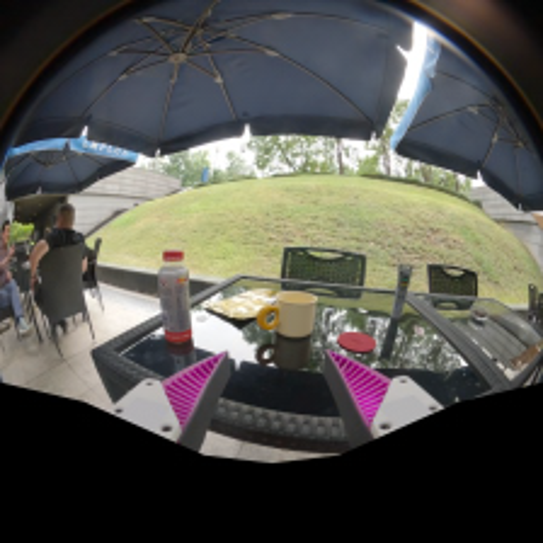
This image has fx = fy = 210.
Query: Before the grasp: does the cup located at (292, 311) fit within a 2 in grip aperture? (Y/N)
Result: N.
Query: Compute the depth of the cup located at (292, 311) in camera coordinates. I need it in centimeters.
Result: 41.5 cm.
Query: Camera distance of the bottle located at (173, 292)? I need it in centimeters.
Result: 34.5 cm.
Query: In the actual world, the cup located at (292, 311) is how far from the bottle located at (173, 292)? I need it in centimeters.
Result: 22.9 cm.
